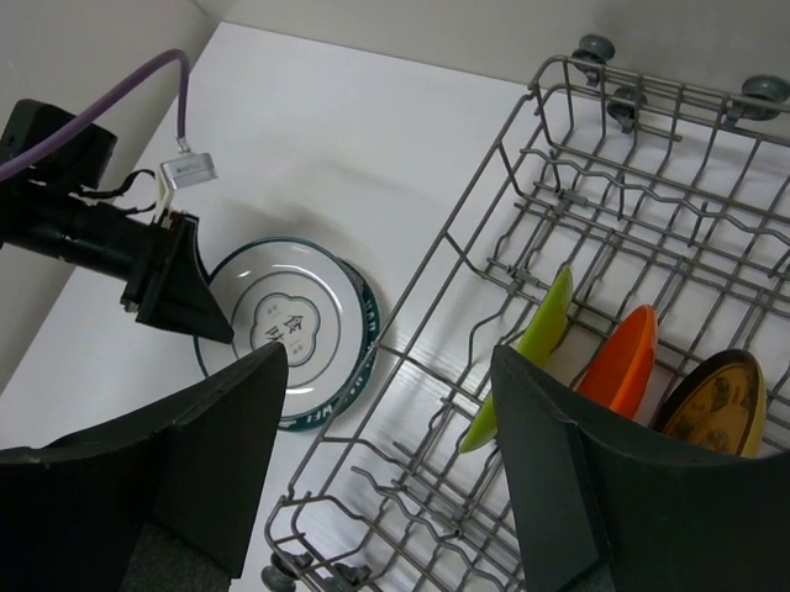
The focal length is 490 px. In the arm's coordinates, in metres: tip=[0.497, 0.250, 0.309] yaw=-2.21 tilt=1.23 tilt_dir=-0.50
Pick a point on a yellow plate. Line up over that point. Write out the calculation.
Yellow plate: pixel (544, 332)
Going straight down, the gripper lands at: (525, 422)
Offset right in the picture ~ 0.034 m
Offset up in the picture ~ 0.041 m
Picture right, in the arm's axes = (cos(yaw), sin(yaw)) = (cos(-2.21), sin(-2.21)) = (-0.597, -0.803)
Picture up, in the arm's axes = (-sin(yaw), cos(yaw)) = (0.803, -0.597)
Move = offset right * picture right + offset up * picture up = 0.034 * (-0.597, -0.803) + 0.041 * (0.803, -0.597) = (0.013, -0.052) m
Goal = tip + move = (0.497, 0.250) + (0.013, -0.052) = (0.510, 0.198) m
Length of the move = sqrt(0.013**2 + (-0.052)**2) = 0.054 m
Lined up before moving (within 0.02 m)? 0.054 >= 0.02, so no
